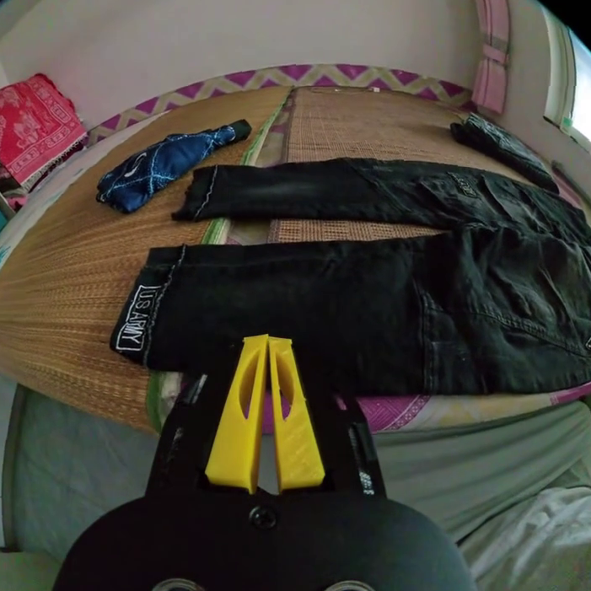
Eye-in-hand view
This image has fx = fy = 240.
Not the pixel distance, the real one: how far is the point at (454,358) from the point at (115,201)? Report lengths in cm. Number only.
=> 75.6
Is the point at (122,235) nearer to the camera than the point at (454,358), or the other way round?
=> point at (454,358)
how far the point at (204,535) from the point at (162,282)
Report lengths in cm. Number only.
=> 32.9
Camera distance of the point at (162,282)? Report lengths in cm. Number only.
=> 30.5
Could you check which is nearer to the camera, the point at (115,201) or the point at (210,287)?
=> point at (210,287)
